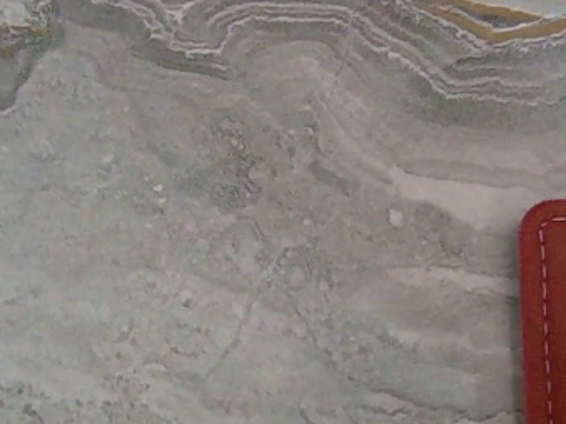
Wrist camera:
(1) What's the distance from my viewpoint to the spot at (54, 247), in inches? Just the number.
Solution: 4.6
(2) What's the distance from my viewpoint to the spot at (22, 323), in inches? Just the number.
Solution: 4.5
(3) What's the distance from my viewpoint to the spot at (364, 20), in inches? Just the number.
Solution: 4.7
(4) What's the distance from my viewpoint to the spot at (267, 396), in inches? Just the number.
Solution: 4.1
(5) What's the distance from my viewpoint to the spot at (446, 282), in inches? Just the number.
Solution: 4.2
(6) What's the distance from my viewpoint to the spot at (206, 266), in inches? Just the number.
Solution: 4.4
